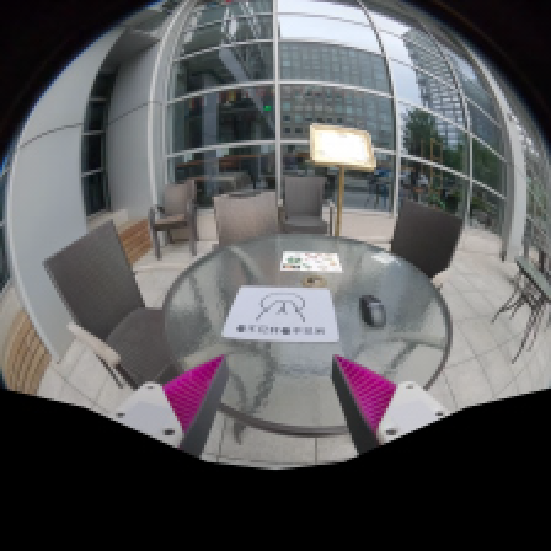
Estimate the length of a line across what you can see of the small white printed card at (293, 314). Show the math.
Real size ≈ 26.7 cm
Edges: (230, 312), (333, 316)
Apparent size = √((333 - 230)² + (316 - 312)²) = 103 px
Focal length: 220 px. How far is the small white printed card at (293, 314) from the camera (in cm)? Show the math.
Distance = focal length · real size / apparent size = 220 · 26.7 / 103 = 57.0 cm
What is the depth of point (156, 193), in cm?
273.6
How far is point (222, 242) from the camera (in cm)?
156.5
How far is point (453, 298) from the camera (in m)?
1.792
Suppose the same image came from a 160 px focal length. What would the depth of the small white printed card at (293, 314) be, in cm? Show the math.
Distance = focal length · real size / apparent size = 160 · 26.7 / 103 = 41.5 cm
